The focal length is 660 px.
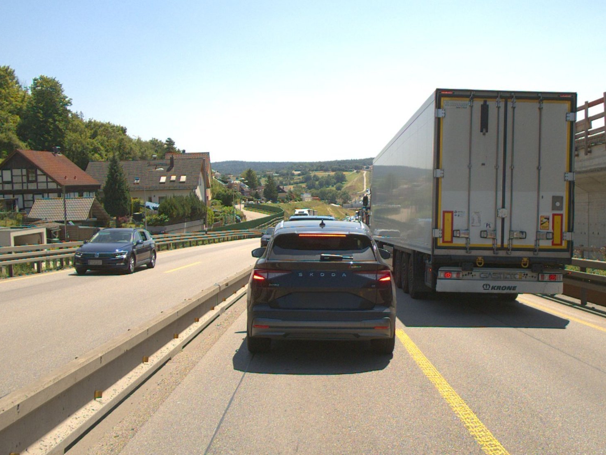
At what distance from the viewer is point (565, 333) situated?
10.1 meters

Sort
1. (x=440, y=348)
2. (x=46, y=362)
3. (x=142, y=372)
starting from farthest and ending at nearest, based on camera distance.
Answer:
(x=440, y=348), (x=46, y=362), (x=142, y=372)

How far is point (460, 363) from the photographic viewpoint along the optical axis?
7.67m

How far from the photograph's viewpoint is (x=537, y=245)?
13592 millimetres

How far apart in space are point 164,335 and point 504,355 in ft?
13.4

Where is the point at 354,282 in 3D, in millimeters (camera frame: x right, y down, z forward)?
(558, 570, 7232)

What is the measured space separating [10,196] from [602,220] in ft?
228

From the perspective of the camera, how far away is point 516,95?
11382 millimetres

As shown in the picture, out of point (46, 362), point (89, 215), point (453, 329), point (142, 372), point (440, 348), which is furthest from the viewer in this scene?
point (89, 215)

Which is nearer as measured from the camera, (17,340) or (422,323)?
(17,340)

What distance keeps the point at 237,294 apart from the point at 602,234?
15428 mm

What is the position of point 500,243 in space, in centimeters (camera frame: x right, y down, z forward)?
(349, 28, 1164)

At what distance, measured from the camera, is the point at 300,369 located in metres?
7.28

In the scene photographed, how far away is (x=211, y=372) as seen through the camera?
7.03m

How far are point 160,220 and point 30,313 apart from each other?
64.1 m

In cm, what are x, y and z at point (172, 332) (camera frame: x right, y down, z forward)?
(-159, 123, 822)

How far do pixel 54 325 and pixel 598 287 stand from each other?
10.0 m

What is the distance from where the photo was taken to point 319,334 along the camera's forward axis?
7226 mm

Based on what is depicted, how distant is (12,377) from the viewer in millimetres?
7059

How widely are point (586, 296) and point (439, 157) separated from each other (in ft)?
23.6

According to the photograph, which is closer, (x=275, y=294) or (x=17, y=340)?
(x=275, y=294)

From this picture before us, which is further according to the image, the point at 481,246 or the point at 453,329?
the point at 481,246

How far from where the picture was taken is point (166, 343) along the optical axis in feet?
26.4
